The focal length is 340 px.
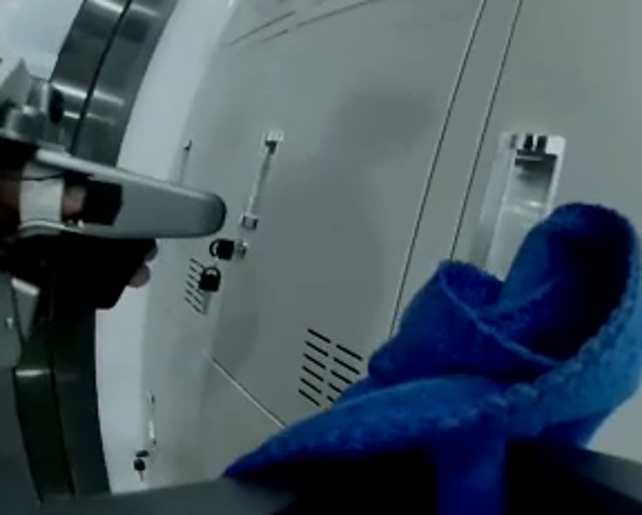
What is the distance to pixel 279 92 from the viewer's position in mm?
403

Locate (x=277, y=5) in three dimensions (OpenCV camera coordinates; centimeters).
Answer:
(-9.7, -38.0, 48.8)

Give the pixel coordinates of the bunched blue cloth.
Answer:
(509,391)

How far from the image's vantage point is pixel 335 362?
0.878 ft

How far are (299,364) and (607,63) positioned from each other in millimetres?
324

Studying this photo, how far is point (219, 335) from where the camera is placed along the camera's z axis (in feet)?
1.397

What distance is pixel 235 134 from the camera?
0.474m

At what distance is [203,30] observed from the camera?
0.659 meters

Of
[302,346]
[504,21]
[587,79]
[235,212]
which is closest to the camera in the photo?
[587,79]

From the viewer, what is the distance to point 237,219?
1.386 ft

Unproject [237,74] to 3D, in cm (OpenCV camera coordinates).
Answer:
(-14.5, -27.5, 52.6)

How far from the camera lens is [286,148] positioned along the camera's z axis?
0.365m

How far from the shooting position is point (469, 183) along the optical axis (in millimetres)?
195

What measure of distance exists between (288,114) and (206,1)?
0.499m

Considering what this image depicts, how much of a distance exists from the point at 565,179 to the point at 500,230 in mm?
49

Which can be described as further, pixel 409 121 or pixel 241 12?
pixel 241 12

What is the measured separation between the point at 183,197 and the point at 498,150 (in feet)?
0.603

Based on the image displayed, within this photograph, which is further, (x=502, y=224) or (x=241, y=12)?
(x=241, y=12)
